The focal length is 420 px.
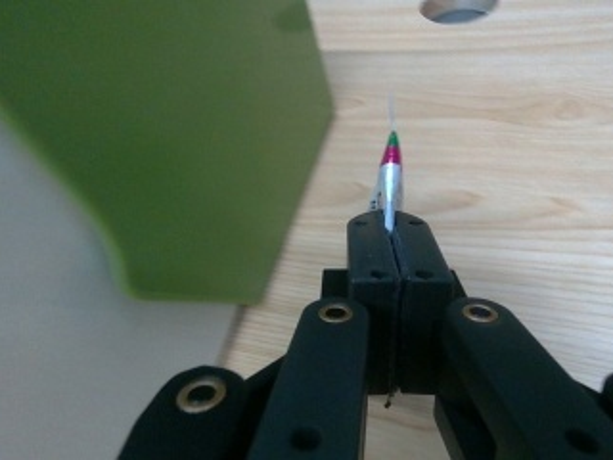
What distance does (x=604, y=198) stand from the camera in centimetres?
15.8

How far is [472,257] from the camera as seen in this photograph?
16.0 cm

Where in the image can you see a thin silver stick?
(391, 177)

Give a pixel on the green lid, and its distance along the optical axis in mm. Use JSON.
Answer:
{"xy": [146, 123], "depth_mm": 106}

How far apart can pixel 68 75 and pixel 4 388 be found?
6.2 centimetres

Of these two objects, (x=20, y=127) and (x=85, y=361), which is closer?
(x=20, y=127)

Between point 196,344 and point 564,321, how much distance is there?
0.414 feet

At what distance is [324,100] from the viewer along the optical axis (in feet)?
0.700

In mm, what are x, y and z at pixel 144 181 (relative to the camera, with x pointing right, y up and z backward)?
(-40, 12, -108)

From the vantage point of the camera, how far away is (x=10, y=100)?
3.04 inches

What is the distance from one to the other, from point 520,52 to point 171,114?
0.668 feet

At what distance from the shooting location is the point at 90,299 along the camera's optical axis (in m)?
0.102

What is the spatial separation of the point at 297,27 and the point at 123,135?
0.356 ft

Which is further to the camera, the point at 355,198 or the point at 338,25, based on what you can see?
the point at 338,25

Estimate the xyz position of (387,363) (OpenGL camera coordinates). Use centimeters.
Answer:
(1.6, -2.6, -8.1)

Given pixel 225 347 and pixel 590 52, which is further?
pixel 590 52

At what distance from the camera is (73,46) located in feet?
0.285

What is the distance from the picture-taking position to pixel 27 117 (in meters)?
0.080

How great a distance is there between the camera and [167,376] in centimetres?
13.2
